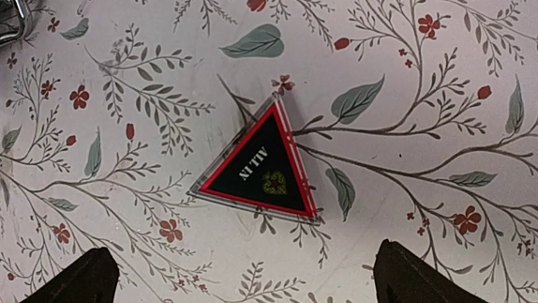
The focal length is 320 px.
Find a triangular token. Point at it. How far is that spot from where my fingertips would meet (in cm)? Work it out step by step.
Where the fingertips would meet: at (243, 267), depth ≈ 9.3 cm
Triangular token: at (258, 172), depth ≈ 15.7 cm
Forward = object depth - fingertip depth = 15.7 - 9.3 = 6.4 cm
Right of the fingertips ≈ 0.8 cm
Down from the fingertips ≈ -1.8 cm
Straight-line distance = sqrt(forward^2 + right^2 + down^2) = sqrt(6.4^2 + 0.8^2 + (-1.8)^2) = 6.7 cm
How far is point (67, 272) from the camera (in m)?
0.073
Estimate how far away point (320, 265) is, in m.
0.147
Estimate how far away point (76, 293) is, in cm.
7.2
